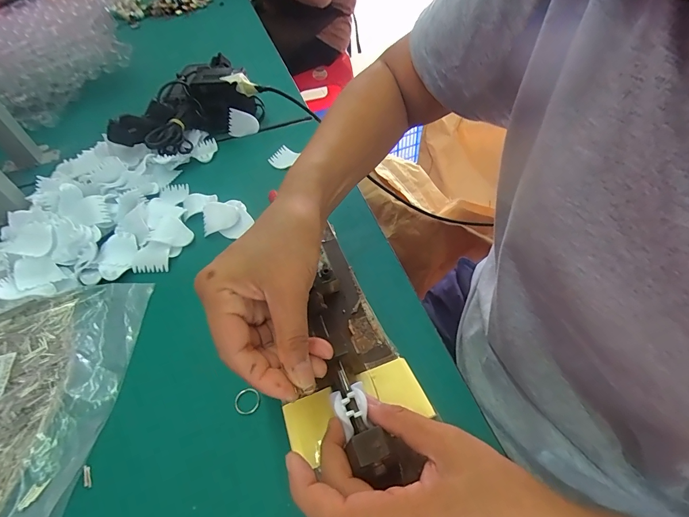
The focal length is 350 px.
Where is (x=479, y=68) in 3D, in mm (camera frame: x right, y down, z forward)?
(109, -152, 281)

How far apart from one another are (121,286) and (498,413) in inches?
16.26

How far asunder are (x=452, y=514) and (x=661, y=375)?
0.14 m

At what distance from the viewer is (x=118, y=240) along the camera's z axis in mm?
397

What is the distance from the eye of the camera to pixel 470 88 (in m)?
0.30

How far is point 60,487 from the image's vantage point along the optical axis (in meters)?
0.26

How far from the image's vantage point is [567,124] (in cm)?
21.5

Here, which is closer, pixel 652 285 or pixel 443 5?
pixel 652 285

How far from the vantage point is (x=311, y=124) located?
56.2 cm

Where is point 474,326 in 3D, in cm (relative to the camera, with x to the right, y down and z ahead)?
(15.2, 7.9, 40.8)

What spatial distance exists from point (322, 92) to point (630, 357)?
1.72 meters

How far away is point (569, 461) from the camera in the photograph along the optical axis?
30.4 centimetres

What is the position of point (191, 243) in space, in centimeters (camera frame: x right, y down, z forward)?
(-17.6, -1.7, 40.3)

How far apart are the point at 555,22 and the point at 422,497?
28.5 cm

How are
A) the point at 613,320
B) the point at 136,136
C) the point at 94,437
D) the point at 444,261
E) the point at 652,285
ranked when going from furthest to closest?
1. the point at 444,261
2. the point at 136,136
3. the point at 94,437
4. the point at 613,320
5. the point at 652,285

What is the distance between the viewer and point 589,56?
200 mm

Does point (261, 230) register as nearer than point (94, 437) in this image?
Yes

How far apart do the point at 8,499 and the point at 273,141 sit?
1.600ft

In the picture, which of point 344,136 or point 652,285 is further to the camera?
point 344,136

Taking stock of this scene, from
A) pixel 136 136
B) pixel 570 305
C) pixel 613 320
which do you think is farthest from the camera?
pixel 136 136

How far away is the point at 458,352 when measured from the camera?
0.42 m

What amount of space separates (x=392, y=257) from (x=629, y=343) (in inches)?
8.41

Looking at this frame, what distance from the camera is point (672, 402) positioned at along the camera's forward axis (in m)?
0.19
